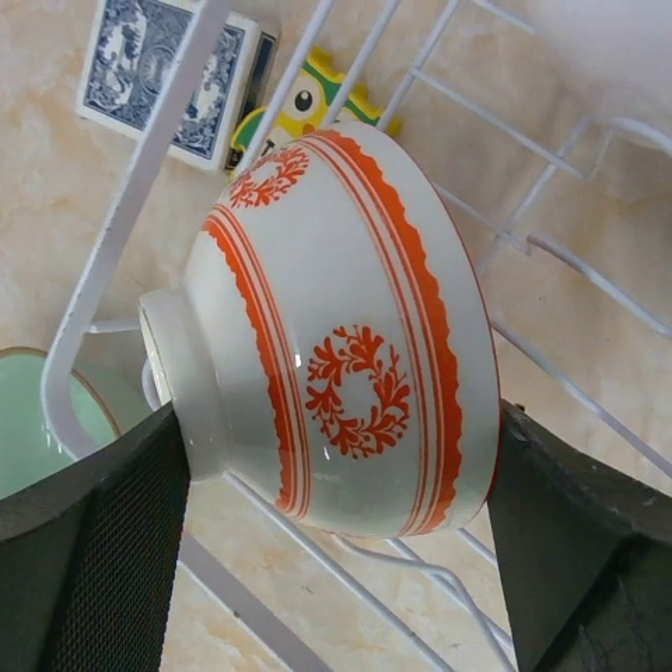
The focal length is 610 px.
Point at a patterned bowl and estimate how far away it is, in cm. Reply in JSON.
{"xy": [319, 349], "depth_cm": 11.9}
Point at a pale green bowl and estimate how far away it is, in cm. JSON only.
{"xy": [10, 454], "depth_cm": 30.4}
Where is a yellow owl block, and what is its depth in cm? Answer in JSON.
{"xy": [319, 80], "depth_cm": 23.9}
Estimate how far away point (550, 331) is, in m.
0.233
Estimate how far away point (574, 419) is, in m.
0.235
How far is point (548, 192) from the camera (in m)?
0.226
